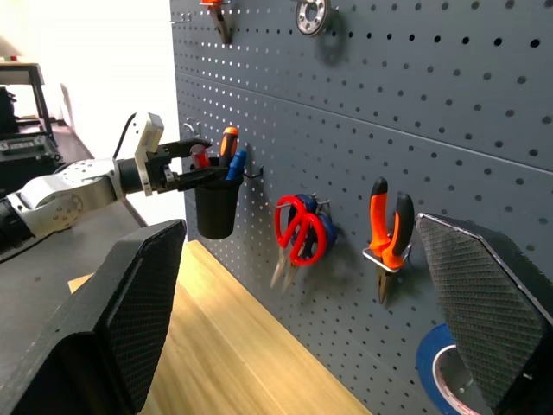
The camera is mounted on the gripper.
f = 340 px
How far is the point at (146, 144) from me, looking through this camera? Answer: About 43 cm
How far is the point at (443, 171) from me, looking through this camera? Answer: About 30 cm
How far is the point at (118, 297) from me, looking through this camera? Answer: About 6 cm
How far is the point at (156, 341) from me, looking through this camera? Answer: About 8 cm
